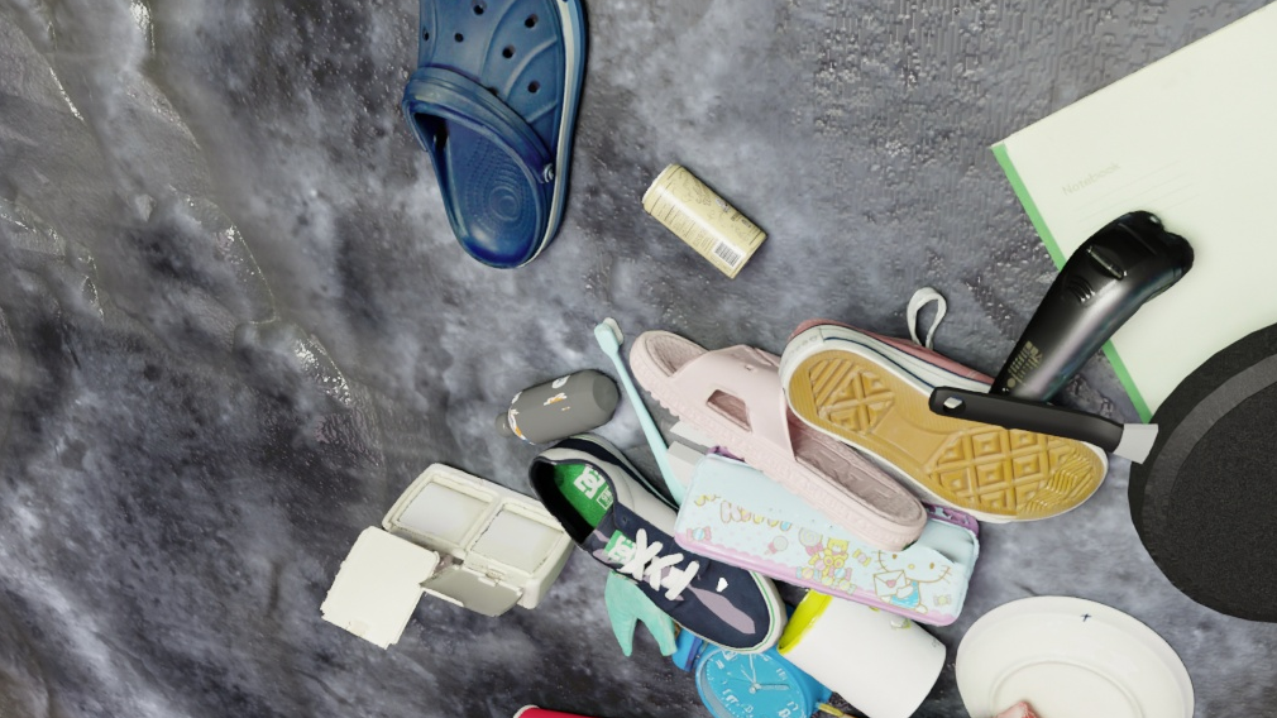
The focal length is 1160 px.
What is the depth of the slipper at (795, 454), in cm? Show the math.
Opposite edges: (636, 337), (926, 518)
Physical size parallel to the image plane ~ 23.5 cm
Apparent size = sqrt((926 - 636)**2 + (518 - 337)**2) = 342 px
Distance = focal length * physical size / apparent size = 1160 * 23.5 / 342 = 79.7 cm
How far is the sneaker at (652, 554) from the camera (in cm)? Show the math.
Opposite edges: (543, 451), (772, 647)
Physical size parallel to the image plane ~ 23.3 cm
Apparent size = sqrt((772 - 543)**2 + (647 - 451)**2) = 301 px
Distance = focal length * physical size / apparent size = 1160 * 23.3 / 301 = 89.8 cm
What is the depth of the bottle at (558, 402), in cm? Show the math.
Opposite edges: (498, 428), (618, 387)
Physical size parallel to the image plane ~ 9.9 cm
Apparent size = sqrt((618 - 498)**2 + (428 - 387)**2) = 127 px
Distance = focal length * physical size / apparent size = 1160 * 9.9 / 127 = 90.4 cm
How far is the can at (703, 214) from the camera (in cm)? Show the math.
Opposite edges: (653, 180), (751, 258)
Physical size parallel to the image plane ~ 8.4 cm
Apparent size = sqrt((751 - 653)**2 + (258 - 180)**2) = 125 px
Distance = focal length * physical size / apparent size = 1160 * 8.4 / 125 = 78.0 cm
